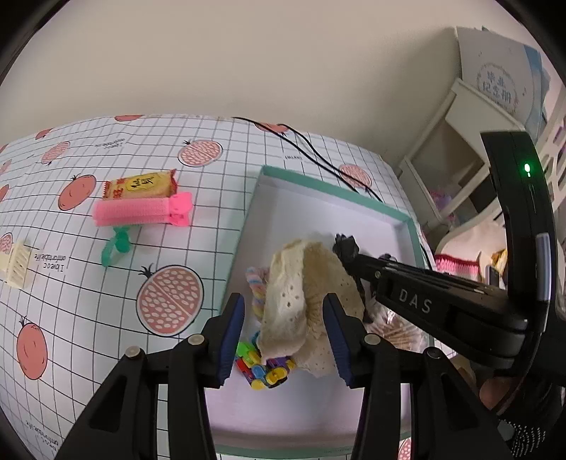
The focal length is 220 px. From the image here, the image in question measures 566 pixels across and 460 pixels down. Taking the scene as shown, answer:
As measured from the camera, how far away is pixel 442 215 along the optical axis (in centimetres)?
36.9

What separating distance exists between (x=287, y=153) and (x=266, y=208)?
138 millimetres

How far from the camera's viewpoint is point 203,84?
0.311 meters

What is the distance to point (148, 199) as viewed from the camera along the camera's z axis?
185 mm

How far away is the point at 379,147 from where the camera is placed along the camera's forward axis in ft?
1.546

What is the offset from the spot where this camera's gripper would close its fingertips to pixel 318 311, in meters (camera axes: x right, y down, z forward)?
(0.023, 0.008, 0.001)

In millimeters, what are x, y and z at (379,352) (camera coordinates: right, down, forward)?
(35, 39, 66)

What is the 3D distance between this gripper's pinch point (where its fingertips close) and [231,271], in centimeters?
9.0

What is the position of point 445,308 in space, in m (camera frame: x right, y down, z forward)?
(0.066, 0.026, 0.067)

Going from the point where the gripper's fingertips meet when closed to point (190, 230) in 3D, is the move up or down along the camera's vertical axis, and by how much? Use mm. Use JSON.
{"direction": "up", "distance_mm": 49}

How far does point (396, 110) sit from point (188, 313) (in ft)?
1.805

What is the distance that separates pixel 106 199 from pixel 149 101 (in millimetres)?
256

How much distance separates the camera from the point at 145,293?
0.174 m

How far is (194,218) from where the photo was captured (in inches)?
9.08

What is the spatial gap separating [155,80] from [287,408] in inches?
20.58

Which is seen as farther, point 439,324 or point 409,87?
point 409,87

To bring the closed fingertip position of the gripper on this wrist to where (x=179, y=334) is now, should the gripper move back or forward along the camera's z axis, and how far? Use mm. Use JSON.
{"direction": "forward", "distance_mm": 35}

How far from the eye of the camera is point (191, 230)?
0.729 feet

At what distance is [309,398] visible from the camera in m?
0.163

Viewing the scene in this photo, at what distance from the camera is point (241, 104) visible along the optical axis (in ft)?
1.207

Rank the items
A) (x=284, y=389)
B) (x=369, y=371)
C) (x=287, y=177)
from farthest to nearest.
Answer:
(x=287, y=177), (x=284, y=389), (x=369, y=371)

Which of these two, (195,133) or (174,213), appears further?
(195,133)

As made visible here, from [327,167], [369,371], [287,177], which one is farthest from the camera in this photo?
[327,167]

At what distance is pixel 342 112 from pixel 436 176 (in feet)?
1.207

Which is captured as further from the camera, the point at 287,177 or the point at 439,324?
the point at 287,177

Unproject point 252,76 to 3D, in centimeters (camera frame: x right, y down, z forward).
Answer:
(-5.7, -32.0, 32.4)

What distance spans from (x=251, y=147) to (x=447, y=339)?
34.8 cm
